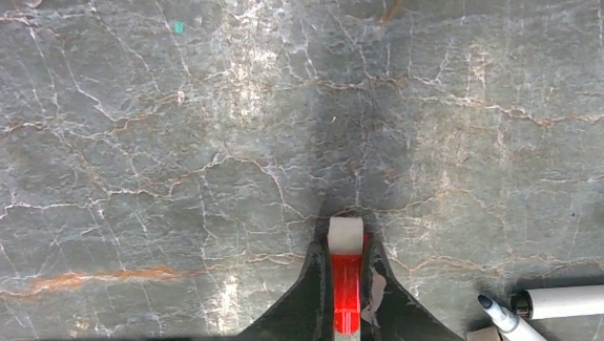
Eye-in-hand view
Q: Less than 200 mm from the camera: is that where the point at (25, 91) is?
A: Yes
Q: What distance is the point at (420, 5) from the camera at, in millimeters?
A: About 114 mm
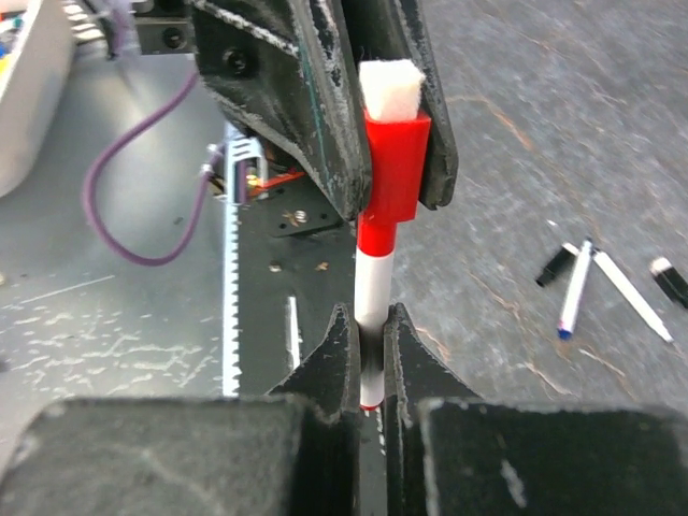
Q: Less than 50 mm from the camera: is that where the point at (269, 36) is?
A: No
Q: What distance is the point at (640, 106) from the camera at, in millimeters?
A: About 396 mm
